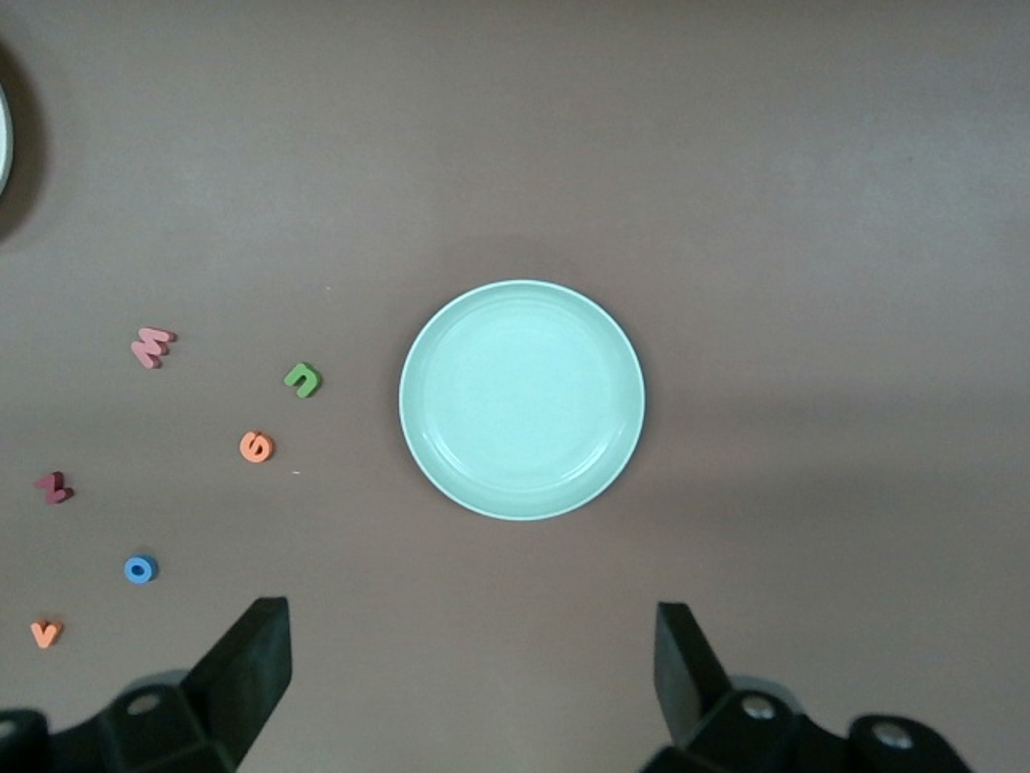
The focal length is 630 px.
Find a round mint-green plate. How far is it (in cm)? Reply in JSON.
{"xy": [520, 379], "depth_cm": 52.1}
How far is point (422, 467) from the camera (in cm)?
51.6
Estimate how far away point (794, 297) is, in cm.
51.0
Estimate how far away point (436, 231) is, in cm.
50.5
